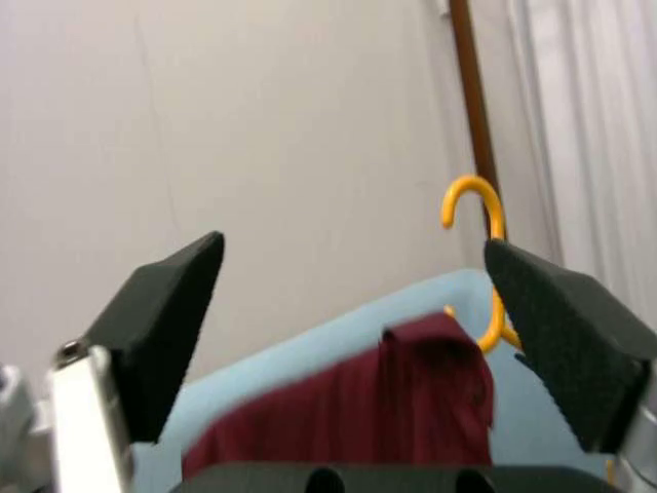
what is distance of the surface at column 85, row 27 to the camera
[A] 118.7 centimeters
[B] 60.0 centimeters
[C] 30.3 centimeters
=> [B] 60.0 centimeters
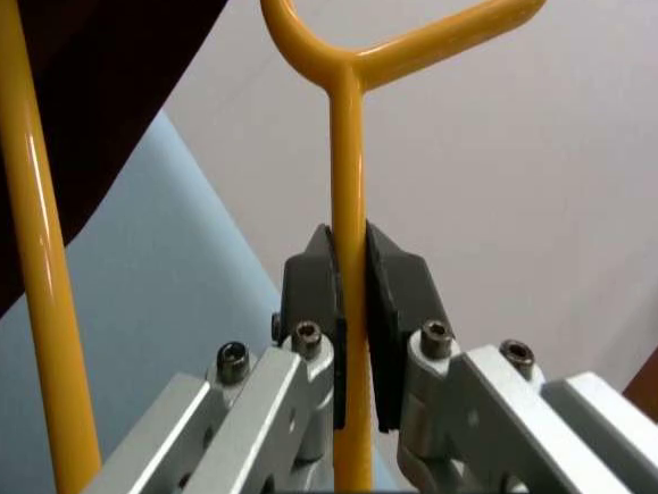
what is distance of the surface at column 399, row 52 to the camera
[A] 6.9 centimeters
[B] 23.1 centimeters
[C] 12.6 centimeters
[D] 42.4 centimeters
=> [C] 12.6 centimeters
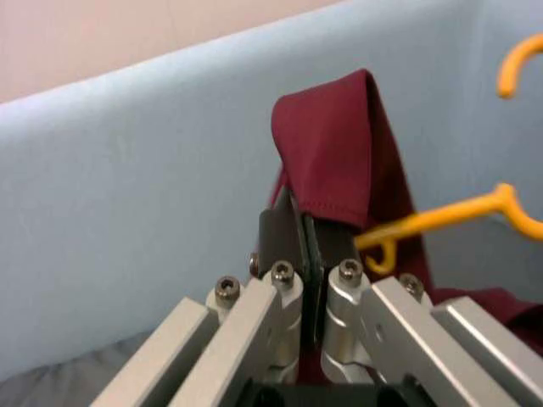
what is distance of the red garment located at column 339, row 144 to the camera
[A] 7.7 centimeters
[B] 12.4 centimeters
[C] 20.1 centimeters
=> [B] 12.4 centimeters
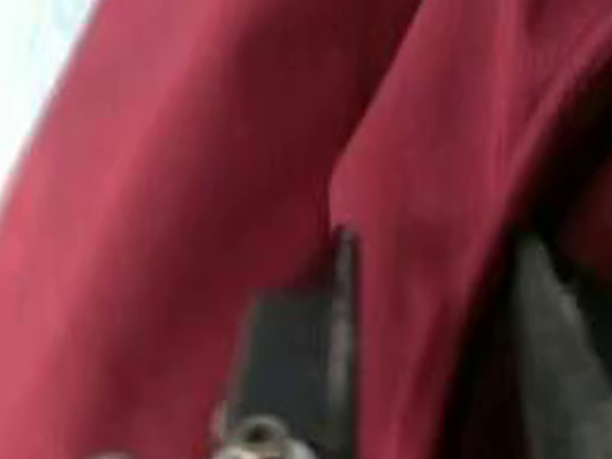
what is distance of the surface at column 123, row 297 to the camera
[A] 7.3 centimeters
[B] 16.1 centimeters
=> [B] 16.1 centimeters
